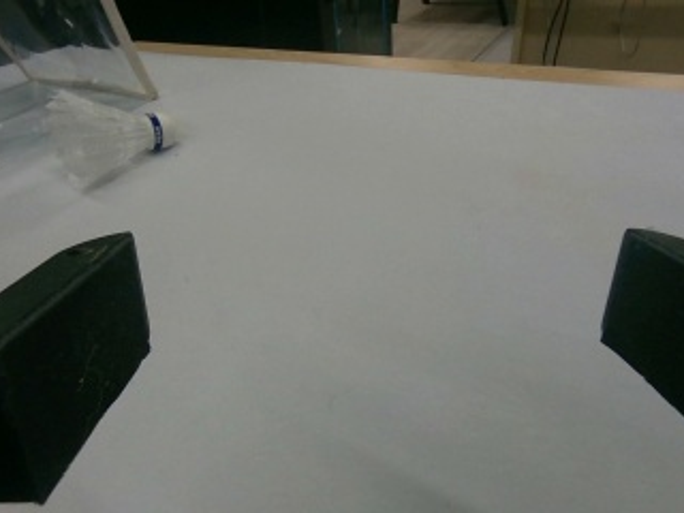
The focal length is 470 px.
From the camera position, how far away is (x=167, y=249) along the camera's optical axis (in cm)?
25.1

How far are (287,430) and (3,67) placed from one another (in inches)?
25.72

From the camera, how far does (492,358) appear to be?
0.570ft

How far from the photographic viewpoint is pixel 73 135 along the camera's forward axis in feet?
1.014

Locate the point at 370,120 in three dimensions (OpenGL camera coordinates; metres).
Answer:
(0.022, 0.103, -0.353)

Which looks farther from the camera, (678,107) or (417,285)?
(678,107)

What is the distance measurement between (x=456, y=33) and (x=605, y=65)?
1.812 meters

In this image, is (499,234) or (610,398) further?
(499,234)

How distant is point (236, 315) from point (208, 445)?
0.202 ft

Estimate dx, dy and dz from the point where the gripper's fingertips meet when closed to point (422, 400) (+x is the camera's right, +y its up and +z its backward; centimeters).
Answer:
(1.9, -4.4, -5.0)

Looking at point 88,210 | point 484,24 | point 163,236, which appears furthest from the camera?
point 484,24

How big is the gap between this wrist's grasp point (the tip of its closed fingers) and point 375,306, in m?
0.090

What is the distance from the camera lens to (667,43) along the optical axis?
1.208 metres

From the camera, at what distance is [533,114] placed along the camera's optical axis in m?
0.331

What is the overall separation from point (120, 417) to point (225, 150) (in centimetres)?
21.5

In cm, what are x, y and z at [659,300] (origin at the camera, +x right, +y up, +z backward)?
(5.3, -0.7, -7.7)

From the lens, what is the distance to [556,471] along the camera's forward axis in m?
0.139

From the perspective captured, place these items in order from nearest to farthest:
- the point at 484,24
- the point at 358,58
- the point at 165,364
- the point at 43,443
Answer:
the point at 43,443 < the point at 165,364 < the point at 358,58 < the point at 484,24

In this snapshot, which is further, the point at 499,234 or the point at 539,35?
the point at 539,35

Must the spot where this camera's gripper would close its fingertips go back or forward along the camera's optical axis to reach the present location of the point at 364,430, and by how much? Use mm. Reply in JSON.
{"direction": "forward", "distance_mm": 44}

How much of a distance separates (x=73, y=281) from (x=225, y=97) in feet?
1.276

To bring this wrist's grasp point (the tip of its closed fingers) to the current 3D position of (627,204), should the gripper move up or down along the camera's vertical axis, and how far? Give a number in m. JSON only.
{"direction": "up", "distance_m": 0.033}

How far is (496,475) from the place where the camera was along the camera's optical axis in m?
0.140

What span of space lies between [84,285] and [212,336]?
13.2 cm

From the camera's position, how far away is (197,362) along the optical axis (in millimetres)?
188

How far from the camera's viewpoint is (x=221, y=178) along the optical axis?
0.306 m

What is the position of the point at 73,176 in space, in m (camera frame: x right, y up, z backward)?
(-0.189, 0.057, -0.325)
